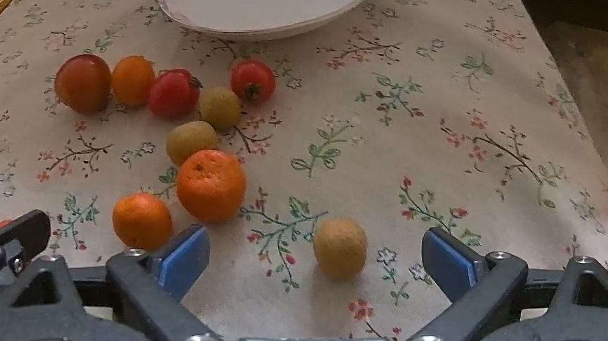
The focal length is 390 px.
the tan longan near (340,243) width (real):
24mm.
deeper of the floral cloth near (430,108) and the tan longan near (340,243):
The floral cloth.
